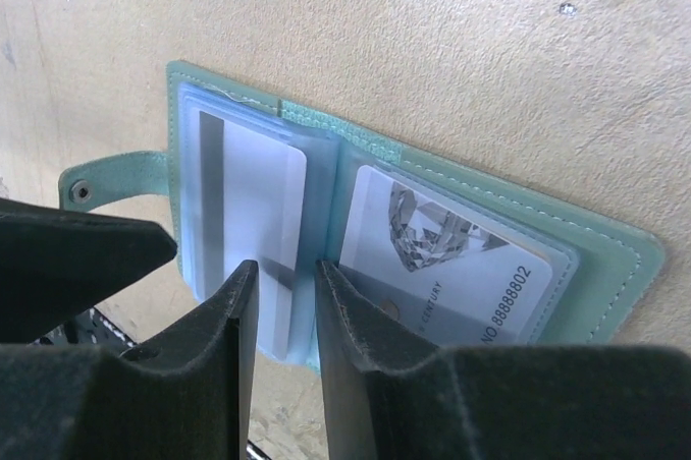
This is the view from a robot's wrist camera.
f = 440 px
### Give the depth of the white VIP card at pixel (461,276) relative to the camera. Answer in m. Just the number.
0.113

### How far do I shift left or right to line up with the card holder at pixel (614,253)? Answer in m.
right 0.071

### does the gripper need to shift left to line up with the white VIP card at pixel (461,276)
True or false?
false

